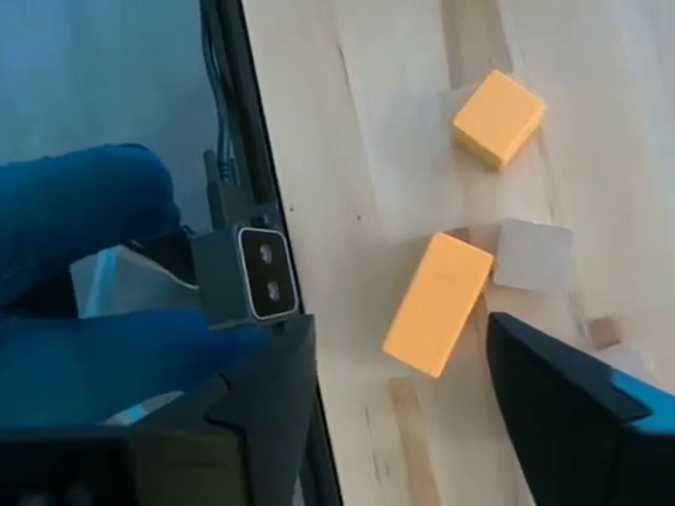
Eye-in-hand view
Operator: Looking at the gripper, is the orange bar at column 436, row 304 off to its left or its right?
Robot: right
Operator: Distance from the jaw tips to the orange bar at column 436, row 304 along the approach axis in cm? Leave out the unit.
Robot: 8
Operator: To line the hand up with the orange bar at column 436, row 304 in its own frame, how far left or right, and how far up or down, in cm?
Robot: 2 to the right, then 4 down
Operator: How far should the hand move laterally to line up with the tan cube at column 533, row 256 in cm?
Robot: 6 to the right
